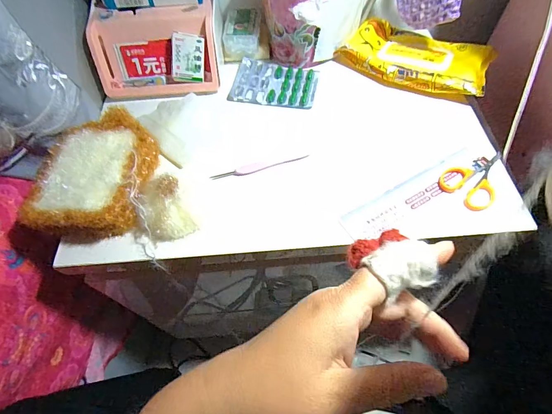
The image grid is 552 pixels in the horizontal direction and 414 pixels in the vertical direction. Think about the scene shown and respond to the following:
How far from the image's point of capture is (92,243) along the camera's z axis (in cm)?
35.2

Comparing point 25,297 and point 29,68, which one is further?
point 25,297

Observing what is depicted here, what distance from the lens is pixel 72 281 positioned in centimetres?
45.9

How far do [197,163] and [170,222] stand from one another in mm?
103

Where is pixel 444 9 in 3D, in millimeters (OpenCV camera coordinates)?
(208, -243, 400)

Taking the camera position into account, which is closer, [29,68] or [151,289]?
[29,68]

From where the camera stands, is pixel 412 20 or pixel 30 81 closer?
pixel 30 81

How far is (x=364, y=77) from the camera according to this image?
1.532ft

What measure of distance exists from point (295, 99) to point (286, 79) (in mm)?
44

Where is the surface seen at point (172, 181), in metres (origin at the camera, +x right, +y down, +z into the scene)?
(-0.105, -0.026, 0.330)

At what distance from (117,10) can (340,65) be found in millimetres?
318

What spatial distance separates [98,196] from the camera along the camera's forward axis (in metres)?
0.338

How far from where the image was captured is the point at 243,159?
419 millimetres

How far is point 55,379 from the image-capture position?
433mm

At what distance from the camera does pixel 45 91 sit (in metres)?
0.354

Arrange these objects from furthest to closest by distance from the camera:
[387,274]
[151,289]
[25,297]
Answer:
[151,289], [25,297], [387,274]

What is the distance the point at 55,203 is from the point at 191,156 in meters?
0.154

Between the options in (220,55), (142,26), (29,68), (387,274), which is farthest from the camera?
(220,55)

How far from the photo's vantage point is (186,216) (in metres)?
0.340

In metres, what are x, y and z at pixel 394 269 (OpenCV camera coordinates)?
(0.069, 0.036, 0.189)

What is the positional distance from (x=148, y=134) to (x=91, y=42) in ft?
0.573

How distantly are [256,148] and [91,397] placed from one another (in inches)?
15.09

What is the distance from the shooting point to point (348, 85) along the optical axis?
0.460 m
